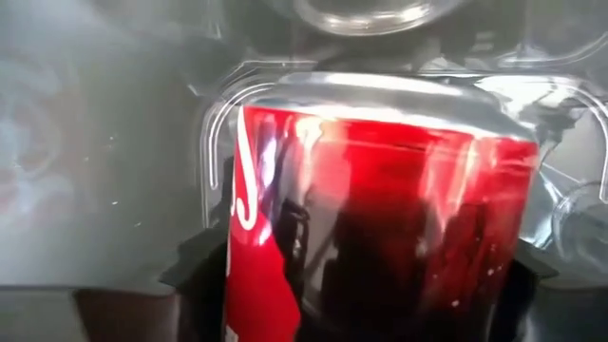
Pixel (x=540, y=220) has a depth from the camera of 10.7 cm.
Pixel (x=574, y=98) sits 10.0 cm from the camera.
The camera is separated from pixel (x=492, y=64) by 10.2 cm.
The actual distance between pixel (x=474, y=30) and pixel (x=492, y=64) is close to 1.3 cm.
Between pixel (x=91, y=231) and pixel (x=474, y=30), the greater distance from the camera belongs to pixel (x=91, y=231).
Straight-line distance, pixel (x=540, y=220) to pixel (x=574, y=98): 4.3 cm.
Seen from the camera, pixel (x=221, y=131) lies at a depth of 11.7 cm.
